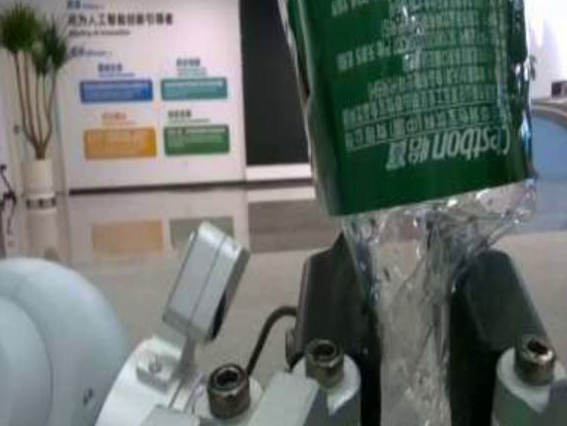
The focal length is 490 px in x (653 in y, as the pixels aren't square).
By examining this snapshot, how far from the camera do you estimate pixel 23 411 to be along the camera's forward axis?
0.205 m

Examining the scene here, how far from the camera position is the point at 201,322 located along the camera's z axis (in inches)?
8.91

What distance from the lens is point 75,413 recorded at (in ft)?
0.701

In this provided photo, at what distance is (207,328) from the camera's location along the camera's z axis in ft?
0.745

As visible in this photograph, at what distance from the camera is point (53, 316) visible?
22.1cm

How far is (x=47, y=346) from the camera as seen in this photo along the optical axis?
217 mm
